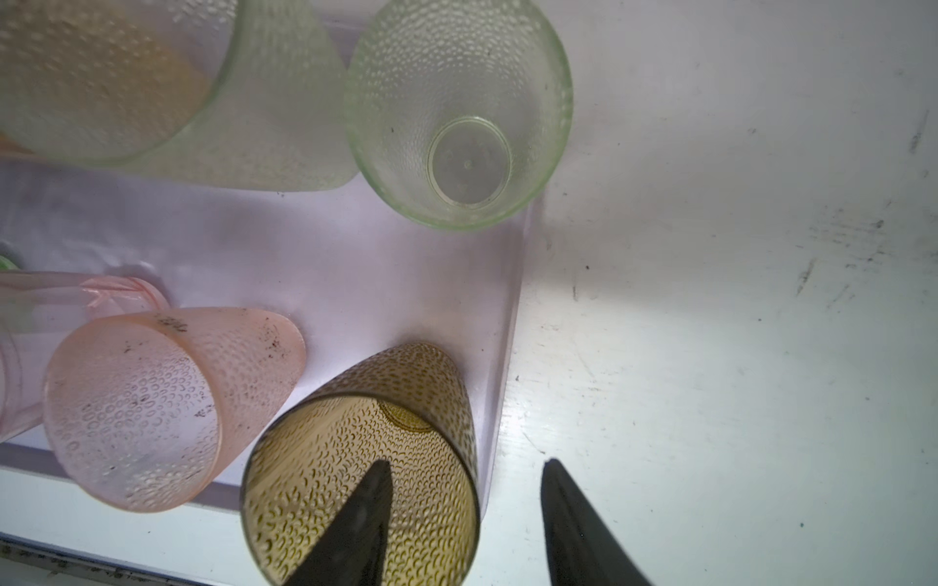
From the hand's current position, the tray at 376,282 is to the left.
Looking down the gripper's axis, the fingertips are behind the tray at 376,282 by 11.1 centimetres.
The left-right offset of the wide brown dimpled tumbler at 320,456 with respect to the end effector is 5.8 centimetres left.
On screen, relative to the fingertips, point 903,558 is lower.
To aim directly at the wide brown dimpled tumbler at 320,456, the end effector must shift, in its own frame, down.
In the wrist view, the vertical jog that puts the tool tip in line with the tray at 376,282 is 0.5 centimetres up.
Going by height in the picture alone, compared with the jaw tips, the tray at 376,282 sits higher.
